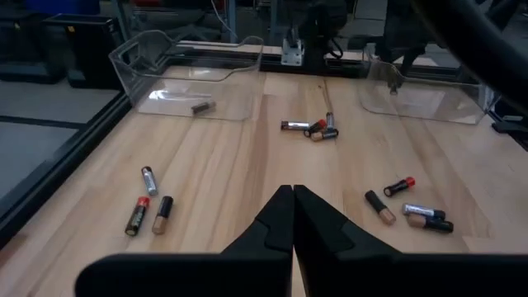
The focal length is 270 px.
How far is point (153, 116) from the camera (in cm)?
49.3
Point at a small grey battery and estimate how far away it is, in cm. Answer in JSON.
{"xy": [147, 172], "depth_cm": 36.8}
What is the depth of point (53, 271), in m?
0.27
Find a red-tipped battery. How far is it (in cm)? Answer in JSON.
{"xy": [406, 182], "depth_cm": 37.3}
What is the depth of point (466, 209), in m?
0.35
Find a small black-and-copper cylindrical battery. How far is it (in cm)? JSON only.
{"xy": [166, 206], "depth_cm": 32.5}
